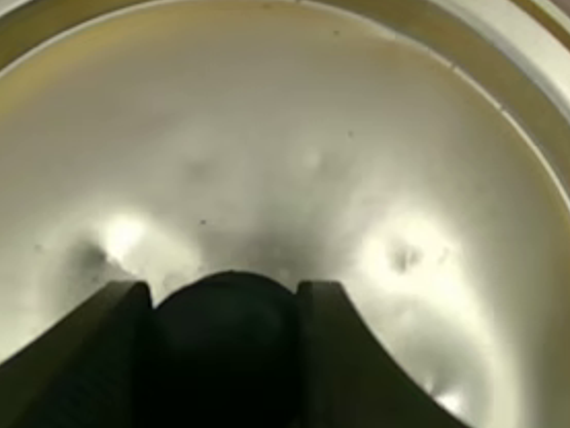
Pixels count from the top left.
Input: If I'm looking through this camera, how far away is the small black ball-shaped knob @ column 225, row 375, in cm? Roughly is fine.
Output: about 12cm
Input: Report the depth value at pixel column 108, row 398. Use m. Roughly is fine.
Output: about 0.11m
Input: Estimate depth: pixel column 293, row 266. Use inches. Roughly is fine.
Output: about 6in
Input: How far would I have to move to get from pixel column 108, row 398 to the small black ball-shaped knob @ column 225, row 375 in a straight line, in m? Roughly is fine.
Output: about 0.02m
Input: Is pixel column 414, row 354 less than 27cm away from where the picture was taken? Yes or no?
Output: yes
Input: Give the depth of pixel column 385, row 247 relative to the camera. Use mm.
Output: about 144mm
